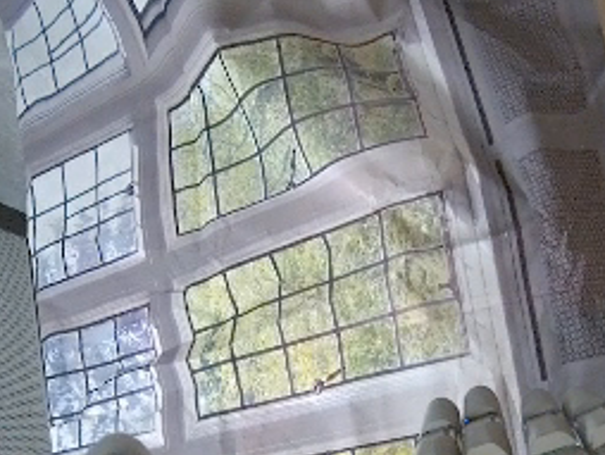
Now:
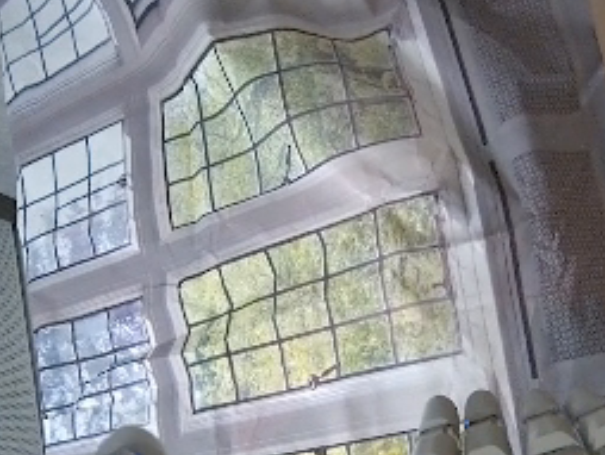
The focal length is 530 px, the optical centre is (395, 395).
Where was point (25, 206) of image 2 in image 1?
[35, 216]
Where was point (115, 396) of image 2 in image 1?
[121, 403]
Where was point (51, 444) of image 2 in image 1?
[58, 452]
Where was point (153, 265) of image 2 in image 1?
[159, 272]
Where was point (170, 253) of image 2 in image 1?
[176, 260]
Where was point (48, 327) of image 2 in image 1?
[56, 335]
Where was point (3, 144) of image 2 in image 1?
[17, 160]
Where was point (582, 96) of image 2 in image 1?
[589, 94]
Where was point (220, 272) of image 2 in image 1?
[225, 278]
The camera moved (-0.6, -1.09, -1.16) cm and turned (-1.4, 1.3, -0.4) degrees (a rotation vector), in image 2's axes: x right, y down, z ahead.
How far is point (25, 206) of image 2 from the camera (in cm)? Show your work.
In image 1: (35, 216)
Lens distortion: small, but non-square pixels can throw off triangulation
Depth ≈ 77.2 cm
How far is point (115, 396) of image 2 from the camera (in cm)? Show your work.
In image 1: (121, 403)
Lens distortion: small
Without the rotation = (121, 403) rotated by (1.4, -1.3, 0.4) degrees = (106, 388)
Parallax in x = 106 − 115 = -9 px, too small to triangulate
Depth ≈ 70.2 cm
